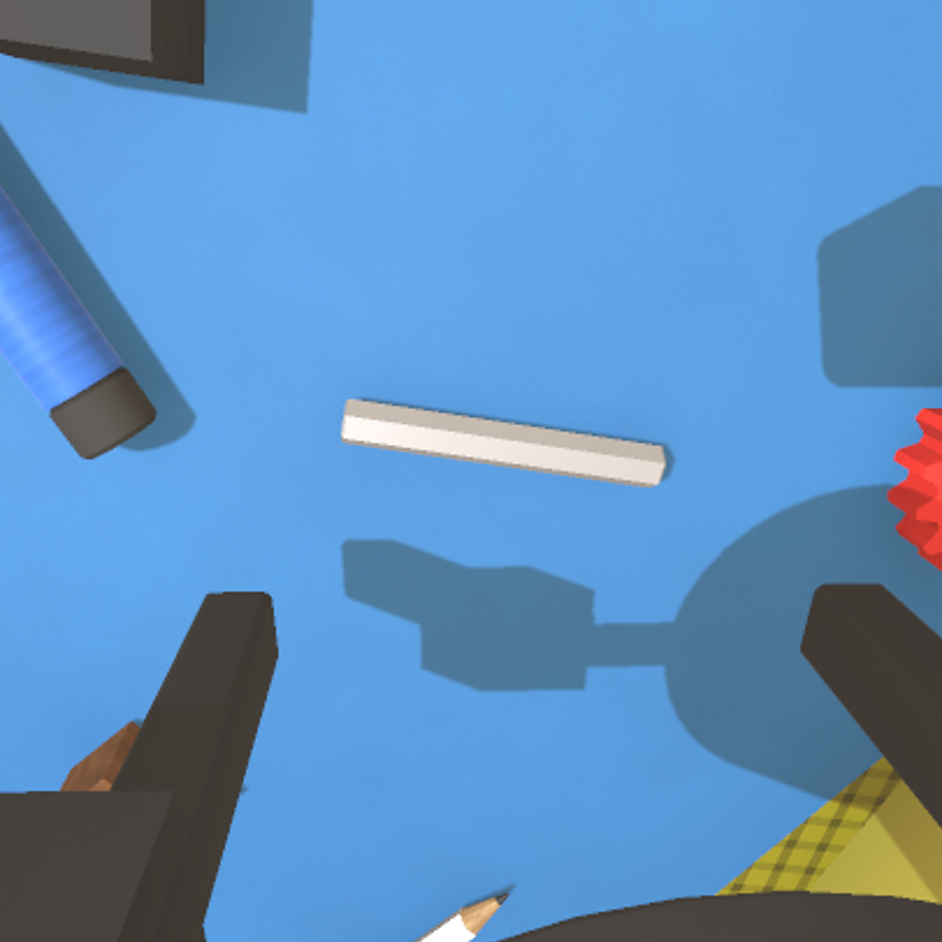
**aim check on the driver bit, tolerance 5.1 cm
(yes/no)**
yes

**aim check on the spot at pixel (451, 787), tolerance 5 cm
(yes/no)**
no

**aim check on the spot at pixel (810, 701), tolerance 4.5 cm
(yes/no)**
no

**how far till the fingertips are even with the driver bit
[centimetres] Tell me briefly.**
Something like 2.9 cm.

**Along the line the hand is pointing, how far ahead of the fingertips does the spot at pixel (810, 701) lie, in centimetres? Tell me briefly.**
3.8 cm ahead.

